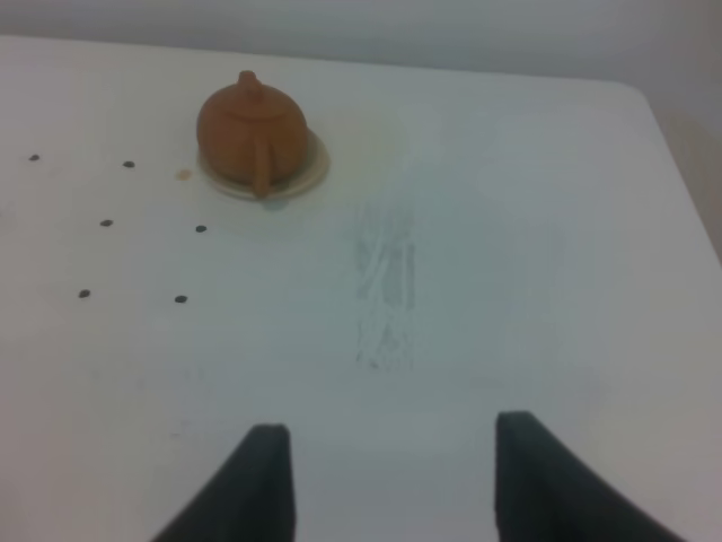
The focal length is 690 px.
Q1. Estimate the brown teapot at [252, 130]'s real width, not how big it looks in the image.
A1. My estimate is 0.090 meters.

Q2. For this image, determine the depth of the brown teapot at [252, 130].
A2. The camera is 0.528 meters from the brown teapot at [252, 130].

